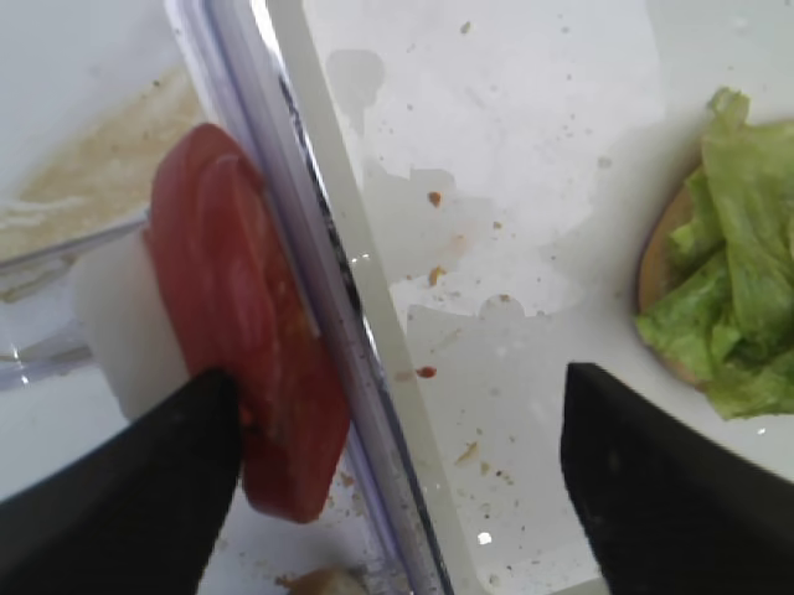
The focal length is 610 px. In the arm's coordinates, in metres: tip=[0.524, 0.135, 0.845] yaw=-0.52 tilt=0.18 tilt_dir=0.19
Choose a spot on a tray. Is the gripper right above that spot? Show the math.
Tray: pixel (521, 186)
Going straight down, the gripper lands at: (370, 310)
Error right in the image ≈ 0.044 m
Error up in the image ≈ 0.036 m
Image right, in the arm's axes = (cos(yaw), sin(yaw)) = (cos(-0.52), sin(-0.52)) = (0.868, -0.497)
Image up, in the arm's axes = (-sin(yaw), cos(yaw)) = (0.497, 0.868)
Move = error right × image right + error up × image up = 0.044 × (0.868, -0.497) + 0.036 × (0.497, 0.868) = (0.056, 0.009) m
Target = tip + move = (0.524, 0.135) + (0.056, 0.009) = (0.580, 0.144) m
Distance to move = √(0.056² + 0.009²) = 0.057 m
Lined up (within 0.02 m)? 0.057 ≥ 0.02, so no
